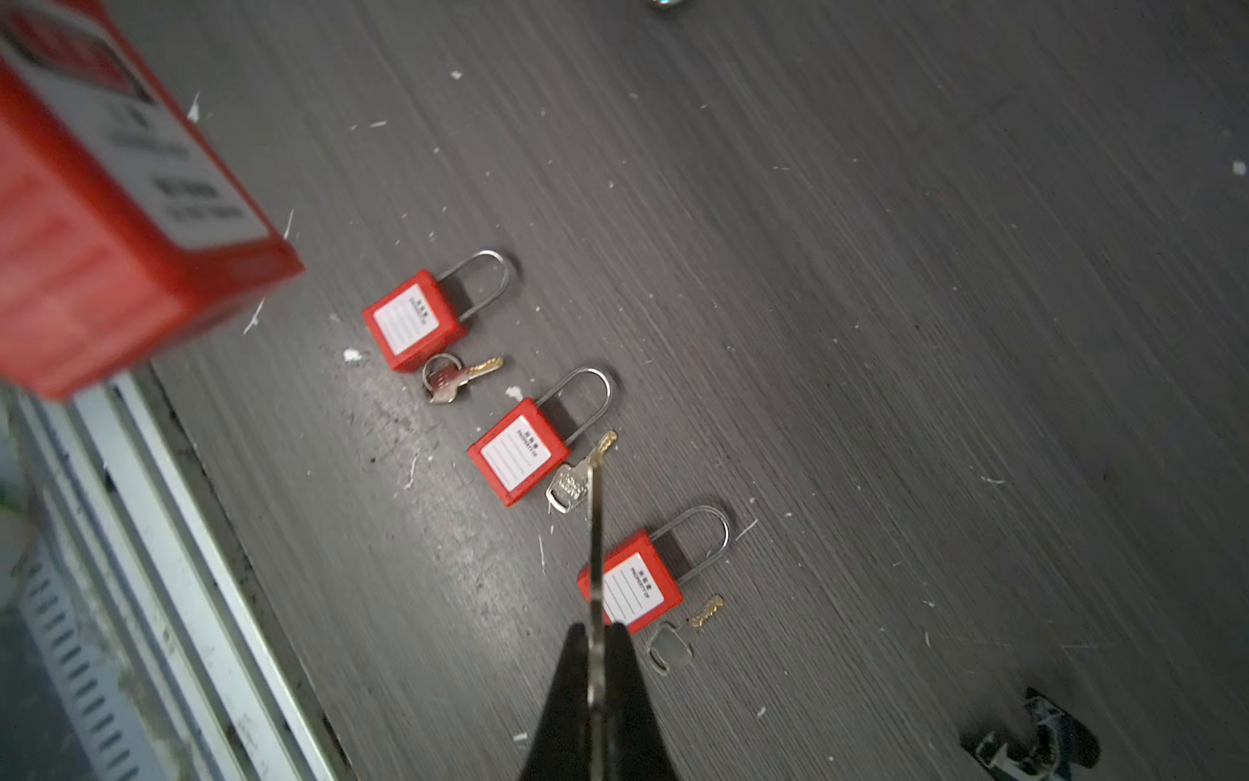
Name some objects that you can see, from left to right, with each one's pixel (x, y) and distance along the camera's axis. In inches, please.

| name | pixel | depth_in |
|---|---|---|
| red padlock | [415, 323] | 9.8 |
| metal key | [443, 385] | 10.3 |
| red padlock | [523, 448] | 9.5 |
| metal key | [568, 487] | 10.1 |
| red padlock | [639, 588] | 9.1 |
| metal key | [669, 649] | 9.7 |

